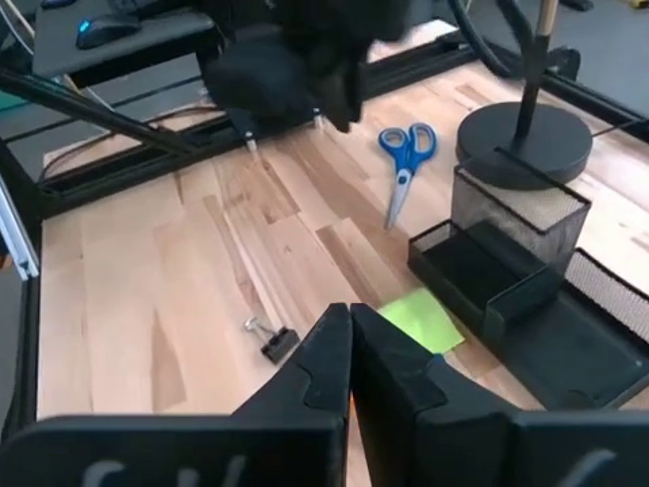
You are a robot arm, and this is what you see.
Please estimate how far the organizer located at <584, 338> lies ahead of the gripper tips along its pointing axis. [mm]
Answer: About 220 millimetres.
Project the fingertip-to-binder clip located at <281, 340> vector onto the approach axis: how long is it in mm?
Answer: About 249 millimetres.
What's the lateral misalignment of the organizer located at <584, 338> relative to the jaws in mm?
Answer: 217 millimetres to the right.
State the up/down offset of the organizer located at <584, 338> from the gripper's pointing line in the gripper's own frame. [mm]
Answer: 146 millimetres down.
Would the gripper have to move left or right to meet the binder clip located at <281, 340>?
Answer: Left.
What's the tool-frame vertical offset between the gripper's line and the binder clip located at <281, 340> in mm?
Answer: 166 millimetres down.
